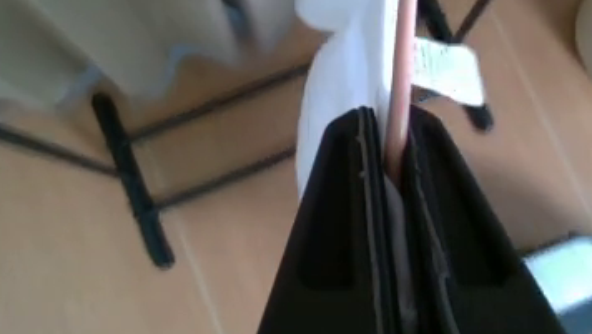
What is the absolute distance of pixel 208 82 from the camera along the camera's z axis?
1.26 m

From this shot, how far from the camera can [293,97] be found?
1.25 metres

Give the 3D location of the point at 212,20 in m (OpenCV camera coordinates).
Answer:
(-0.161, -0.284, 1.053)

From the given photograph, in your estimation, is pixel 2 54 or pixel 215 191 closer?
pixel 2 54

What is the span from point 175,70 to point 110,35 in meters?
0.29

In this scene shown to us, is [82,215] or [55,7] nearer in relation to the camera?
[55,7]

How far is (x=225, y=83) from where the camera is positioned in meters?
1.26

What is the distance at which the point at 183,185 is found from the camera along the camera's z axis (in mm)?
1230

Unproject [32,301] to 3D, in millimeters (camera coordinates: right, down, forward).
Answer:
(-556, 285, 1200)

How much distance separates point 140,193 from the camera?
120.7 cm

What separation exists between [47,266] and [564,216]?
1.14 m

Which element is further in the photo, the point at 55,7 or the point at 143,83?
the point at 143,83

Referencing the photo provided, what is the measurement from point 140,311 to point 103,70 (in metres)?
0.51

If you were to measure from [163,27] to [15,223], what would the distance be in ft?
1.79

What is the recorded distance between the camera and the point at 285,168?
1.22 m

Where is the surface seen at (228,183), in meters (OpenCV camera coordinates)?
(-0.148, 0.036, 1.223)

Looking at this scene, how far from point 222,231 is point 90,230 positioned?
0.933 ft

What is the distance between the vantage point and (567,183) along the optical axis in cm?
118.7

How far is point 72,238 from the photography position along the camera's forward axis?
1.22 metres

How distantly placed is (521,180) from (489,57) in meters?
0.30

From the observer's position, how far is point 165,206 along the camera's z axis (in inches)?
47.78
